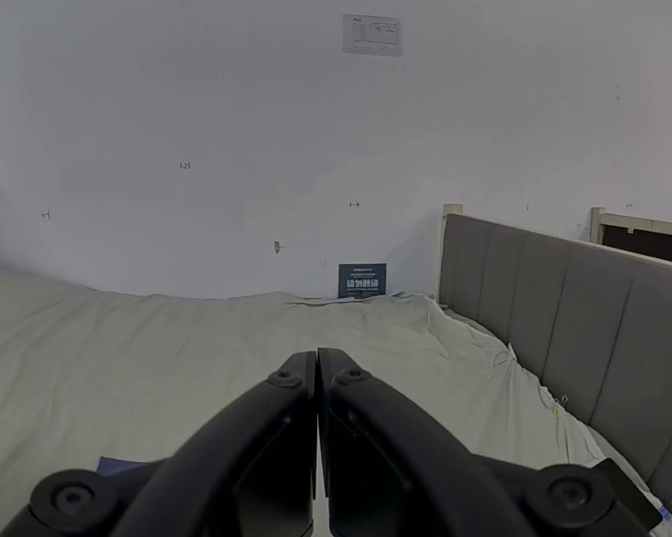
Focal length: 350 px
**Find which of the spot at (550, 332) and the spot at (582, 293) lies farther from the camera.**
the spot at (550, 332)

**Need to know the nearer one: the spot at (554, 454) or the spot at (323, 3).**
the spot at (554, 454)

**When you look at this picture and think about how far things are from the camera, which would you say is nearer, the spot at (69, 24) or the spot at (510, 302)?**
the spot at (510, 302)

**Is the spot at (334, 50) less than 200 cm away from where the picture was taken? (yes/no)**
yes

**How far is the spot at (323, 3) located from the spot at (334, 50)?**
20.0 cm

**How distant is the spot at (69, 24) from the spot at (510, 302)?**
183.9 cm

